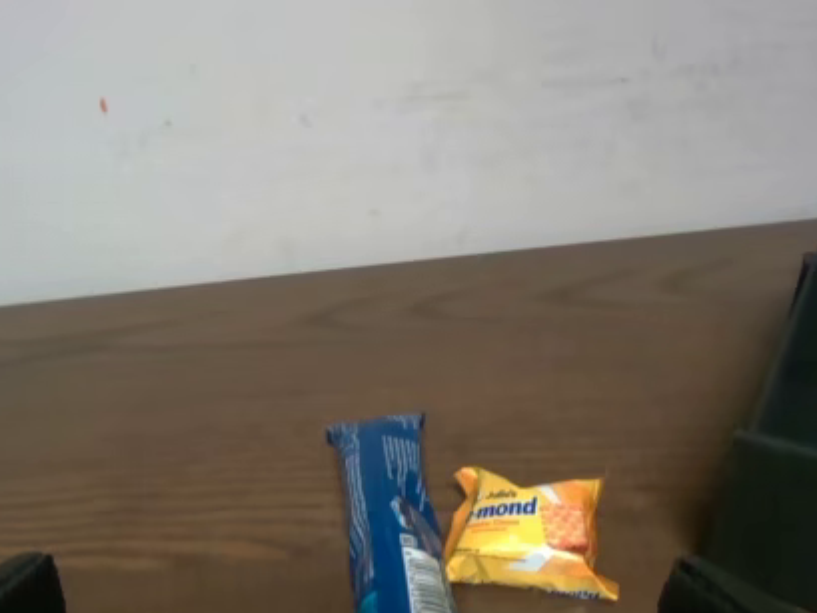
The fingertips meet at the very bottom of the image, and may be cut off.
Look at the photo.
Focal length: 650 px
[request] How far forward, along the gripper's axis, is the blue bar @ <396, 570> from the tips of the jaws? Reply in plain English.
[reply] The axial distance from the jaws to the blue bar @ <396, 570> is 0.121 m.
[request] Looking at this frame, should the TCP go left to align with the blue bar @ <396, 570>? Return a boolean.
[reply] False
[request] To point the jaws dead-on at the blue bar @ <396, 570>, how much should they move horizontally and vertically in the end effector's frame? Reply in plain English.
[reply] To line the gripper up with the blue bar @ <396, 570> in its own frame, it should move 0.017 m to the right and 0.112 m down.
